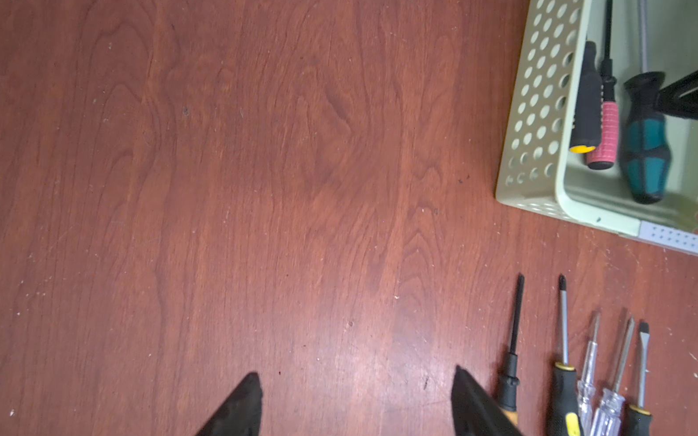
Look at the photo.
<question>Is the spot at (535, 132) nearer to the point the photo was taken from than the spot at (523, 341)? (Y/N)</question>
<answer>Y</answer>
<question>Out of the spot at (184, 203) and the spot at (464, 424), which is closer in?</question>
<answer>The spot at (464, 424), I think.</answer>
<question>60 cm: is the spot at (303, 79) farther than that from the camera? (Y/N)</question>
<answer>N</answer>
